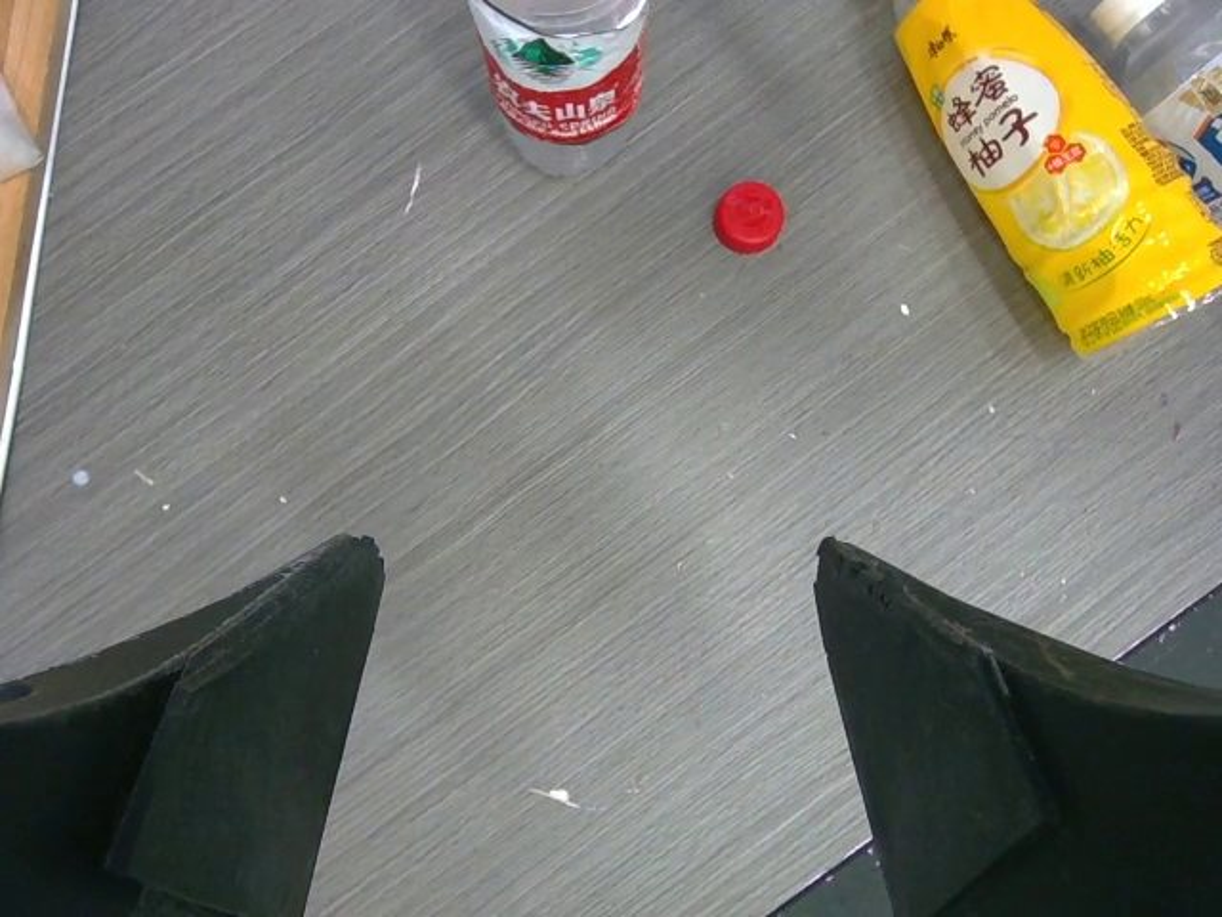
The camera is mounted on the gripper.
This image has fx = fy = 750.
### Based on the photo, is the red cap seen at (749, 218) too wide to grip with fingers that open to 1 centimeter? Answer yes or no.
yes

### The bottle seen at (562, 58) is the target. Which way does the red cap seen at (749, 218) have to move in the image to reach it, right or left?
left

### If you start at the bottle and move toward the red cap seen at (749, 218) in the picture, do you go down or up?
down

